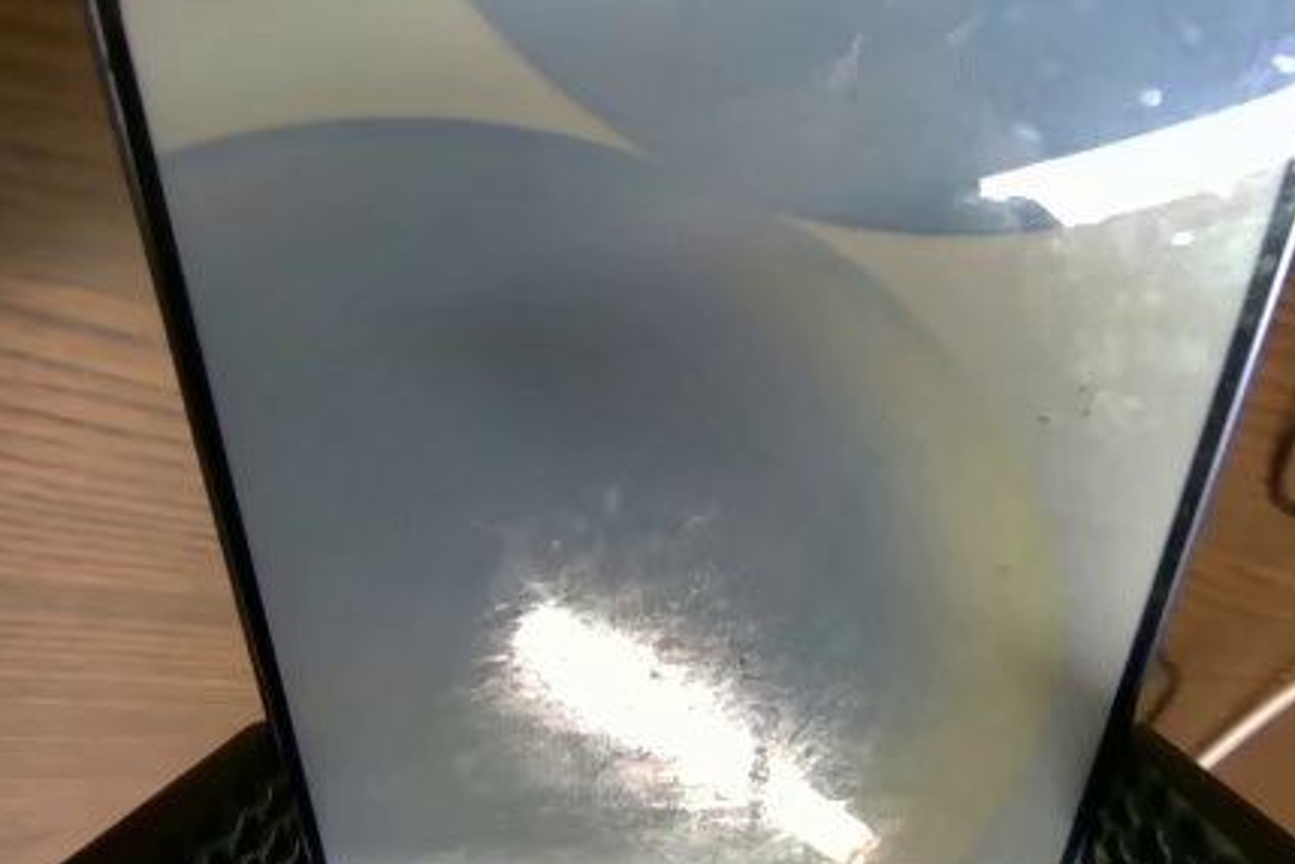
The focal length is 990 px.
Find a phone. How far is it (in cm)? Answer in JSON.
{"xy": [719, 219], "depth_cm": 6.1}
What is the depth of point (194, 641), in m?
0.23
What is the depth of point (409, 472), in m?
0.07
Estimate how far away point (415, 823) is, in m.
0.09
